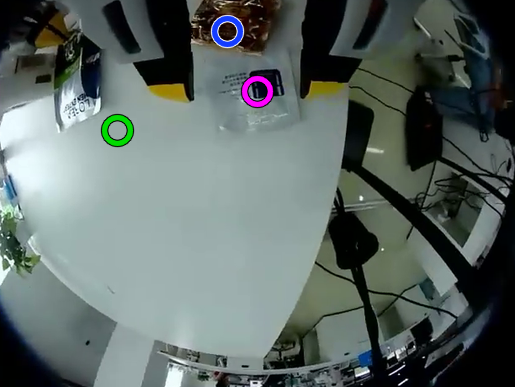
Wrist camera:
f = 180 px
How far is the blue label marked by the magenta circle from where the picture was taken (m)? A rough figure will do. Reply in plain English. It's about 0.12 metres away.
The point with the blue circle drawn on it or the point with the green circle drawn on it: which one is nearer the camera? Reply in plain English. The nearer one is the point with the blue circle drawn on it.
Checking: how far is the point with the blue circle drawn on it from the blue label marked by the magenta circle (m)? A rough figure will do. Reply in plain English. They're about 0.06 metres apart.
